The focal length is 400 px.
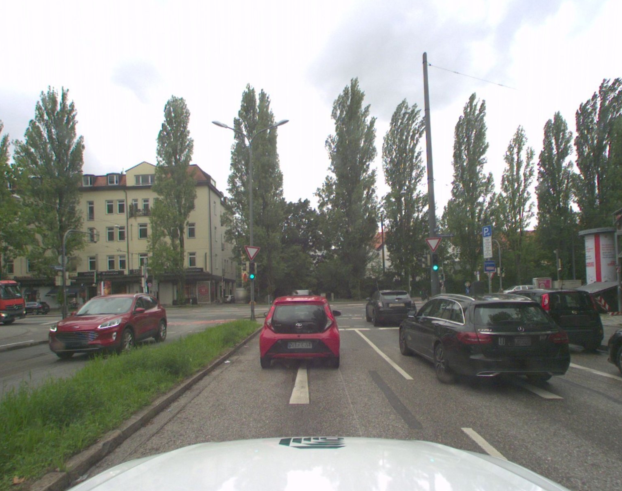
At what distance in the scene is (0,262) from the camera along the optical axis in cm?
5963

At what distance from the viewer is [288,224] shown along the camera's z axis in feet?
232

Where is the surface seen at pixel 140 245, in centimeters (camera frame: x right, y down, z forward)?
(-2499, 14, 5802)

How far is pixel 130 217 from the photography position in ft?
196

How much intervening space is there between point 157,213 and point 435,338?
49.5 meters

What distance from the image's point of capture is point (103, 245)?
5944cm

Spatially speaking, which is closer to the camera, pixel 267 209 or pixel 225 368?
pixel 225 368

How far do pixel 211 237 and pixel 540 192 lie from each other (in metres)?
50.0

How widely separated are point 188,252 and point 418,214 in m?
34.4

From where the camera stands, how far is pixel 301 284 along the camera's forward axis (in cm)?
5779

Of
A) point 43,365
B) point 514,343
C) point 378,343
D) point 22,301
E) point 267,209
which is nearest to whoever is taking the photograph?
point 514,343

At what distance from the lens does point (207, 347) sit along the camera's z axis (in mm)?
8869

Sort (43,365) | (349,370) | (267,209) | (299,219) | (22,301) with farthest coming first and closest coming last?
1. (299,219)
2. (267,209)
3. (22,301)
4. (43,365)
5. (349,370)

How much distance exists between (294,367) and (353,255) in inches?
1754

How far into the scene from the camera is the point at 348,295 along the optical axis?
191ft

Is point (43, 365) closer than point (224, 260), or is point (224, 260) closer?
point (43, 365)

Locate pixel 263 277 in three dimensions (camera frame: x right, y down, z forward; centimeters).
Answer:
(-695, 474, 5741)

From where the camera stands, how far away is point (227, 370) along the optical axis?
7379mm

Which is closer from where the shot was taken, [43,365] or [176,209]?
[43,365]

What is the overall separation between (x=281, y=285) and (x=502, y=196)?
36290 mm

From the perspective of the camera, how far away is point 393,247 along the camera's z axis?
2331 inches

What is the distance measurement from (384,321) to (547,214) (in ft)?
190

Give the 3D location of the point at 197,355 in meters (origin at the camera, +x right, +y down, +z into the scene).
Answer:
(-2.27, 2.18, 7.72)
